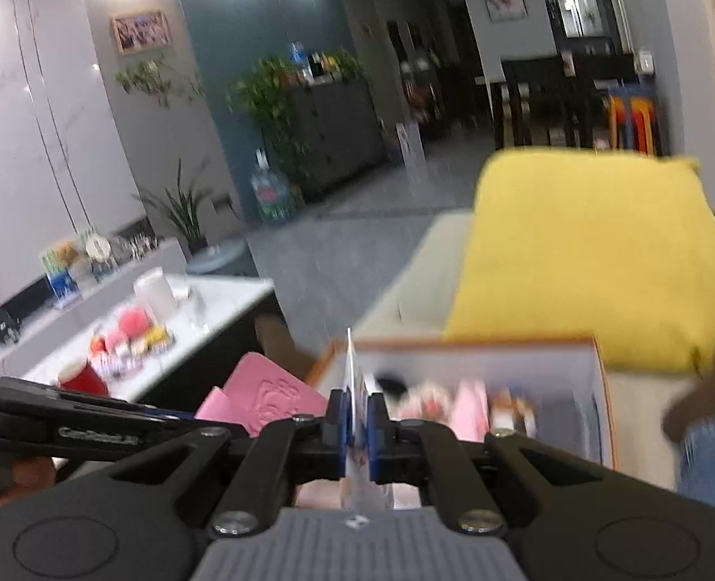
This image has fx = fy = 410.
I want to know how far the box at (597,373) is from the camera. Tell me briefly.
About 1.1 ft from the camera.
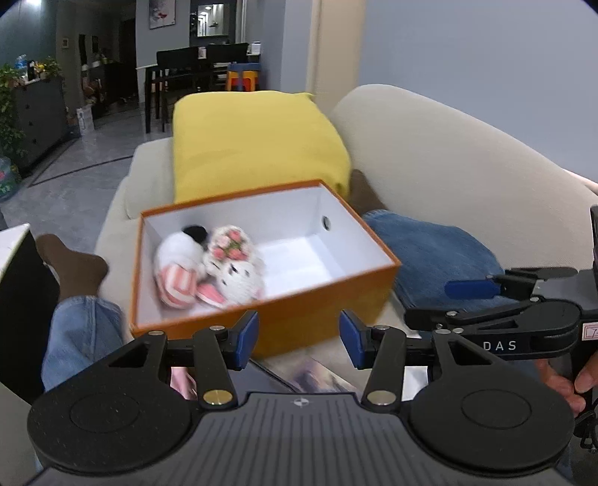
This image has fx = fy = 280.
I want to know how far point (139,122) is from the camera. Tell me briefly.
About 8.9 ft from the camera.
